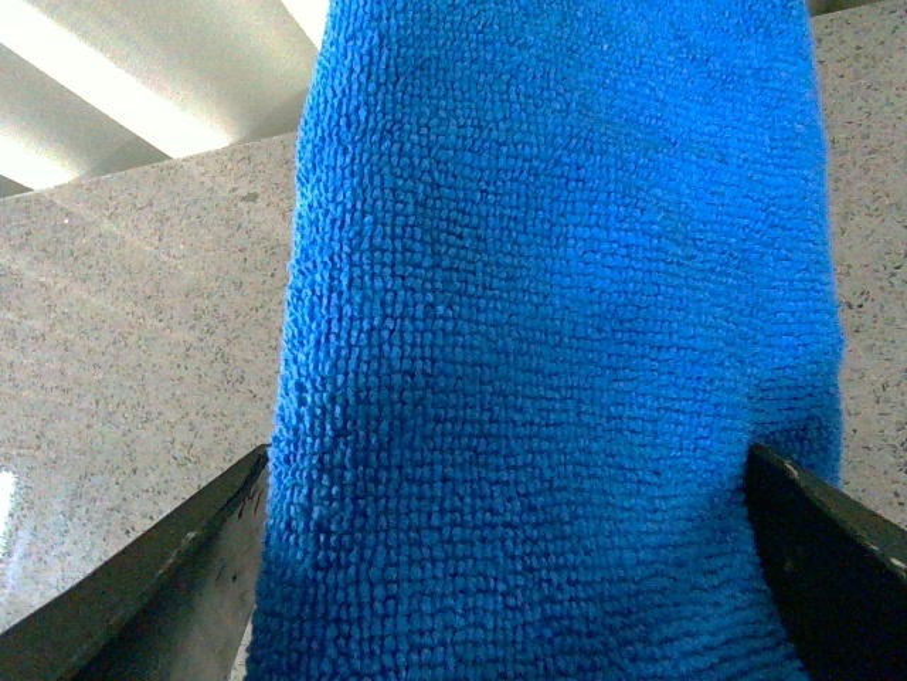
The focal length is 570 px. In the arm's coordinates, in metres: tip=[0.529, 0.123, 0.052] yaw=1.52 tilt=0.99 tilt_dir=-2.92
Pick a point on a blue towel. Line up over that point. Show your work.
Blue towel: pixel (561, 290)
Going straight down, the gripper lands at: (502, 469)
Offset right in the image ≈ 0.016 m
Offset up in the image ≈ 0.024 m
Image right, in the arm's axes = (cos(yaw), sin(yaw)) = (cos(1.52), sin(1.52)) = (0.051, 0.999)
Image up, in the arm's axes = (-sin(yaw), cos(yaw)) = (-0.999, 0.051)
Move = offset right × image right + offset up × image up = 0.016 × (0.051, 0.999) + 0.024 × (-0.999, 0.051) = (-0.023, 0.017) m
Target = tip + move = (0.529, 0.123) + (-0.023, 0.017) = (0.506, 0.140) m
Distance to move = √((-0.023)² + 0.017²) = 0.029 m
Lined up already (within 0.02 m)? 0.029 ≥ 0.02, so no
